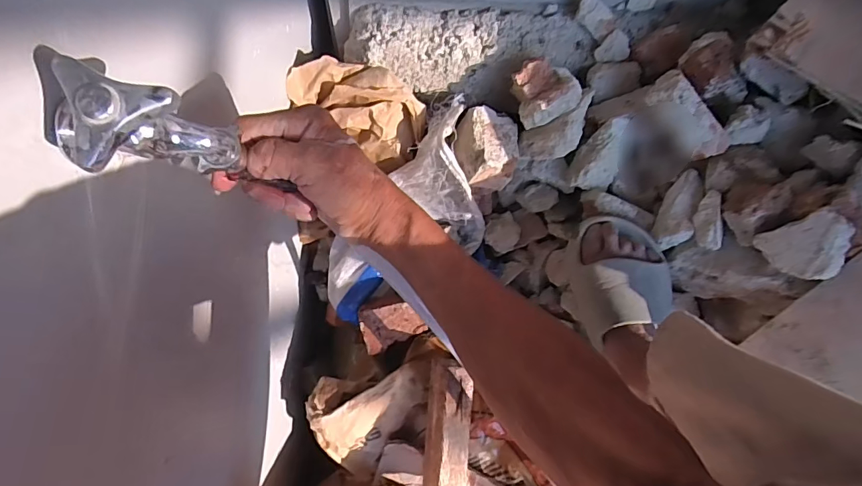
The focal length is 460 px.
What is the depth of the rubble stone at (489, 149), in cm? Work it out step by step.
Edges: (485, 105), (485, 193)
Physical span ≈ 12.0 cm
Span in pixels = 193 - 105 = 88 px
Distance = focal length × physical span / span in pixels = 460 × 12.0 / 88 = 62.7 cm
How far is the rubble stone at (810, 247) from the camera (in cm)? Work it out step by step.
Edges: (769, 263), (855, 228)
Physical span ≈ 9.8 cm
Span in pixels = √((855 - 769)² + (263 - 228)²) = 93 px
Distance = focal length × physical span / span in pixels = 460 × 9.8 / 93 = 48.5 cm
